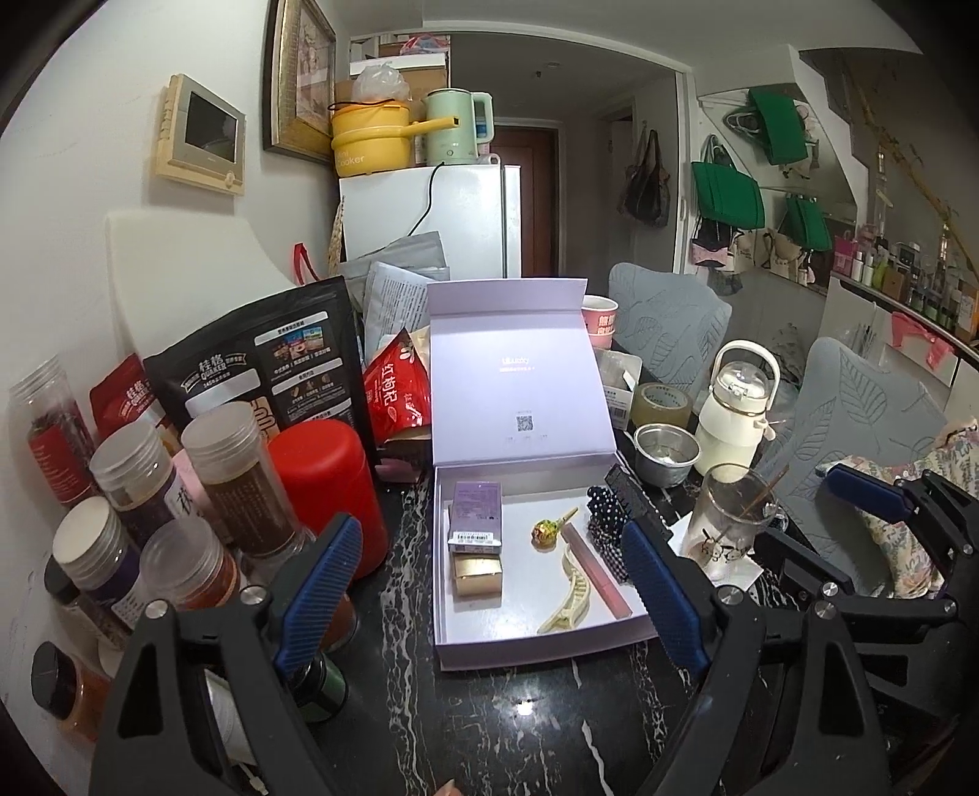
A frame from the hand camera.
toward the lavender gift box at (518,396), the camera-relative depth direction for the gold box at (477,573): farther
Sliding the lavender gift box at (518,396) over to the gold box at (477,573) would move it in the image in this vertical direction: down.
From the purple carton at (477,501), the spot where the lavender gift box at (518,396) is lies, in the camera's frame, 49 mm right, 112 mm up and 87 mm forward.
